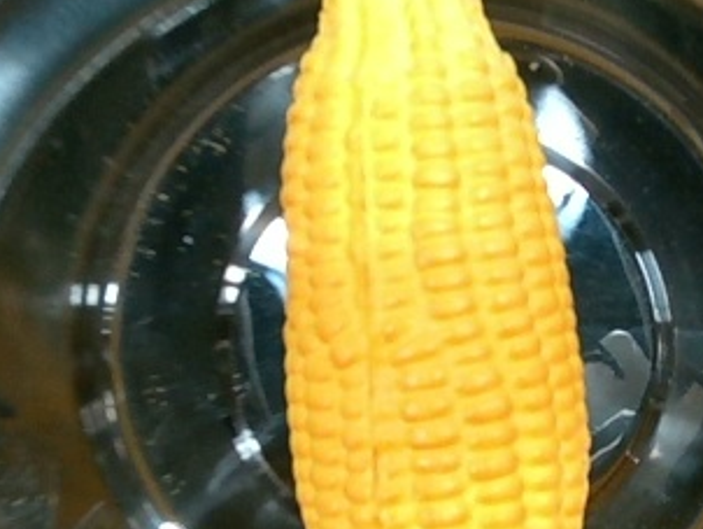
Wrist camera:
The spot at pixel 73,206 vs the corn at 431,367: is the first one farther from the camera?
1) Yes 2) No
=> 1) Yes
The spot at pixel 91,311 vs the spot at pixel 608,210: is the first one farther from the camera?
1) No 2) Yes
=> 1) No
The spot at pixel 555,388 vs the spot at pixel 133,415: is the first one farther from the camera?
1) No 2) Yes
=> 1) No
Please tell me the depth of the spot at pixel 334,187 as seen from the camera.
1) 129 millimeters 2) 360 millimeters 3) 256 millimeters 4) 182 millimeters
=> 1) 129 millimeters
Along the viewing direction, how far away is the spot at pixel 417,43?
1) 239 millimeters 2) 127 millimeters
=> 2) 127 millimeters
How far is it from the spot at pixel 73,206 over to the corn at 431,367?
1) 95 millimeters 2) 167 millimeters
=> 1) 95 millimeters
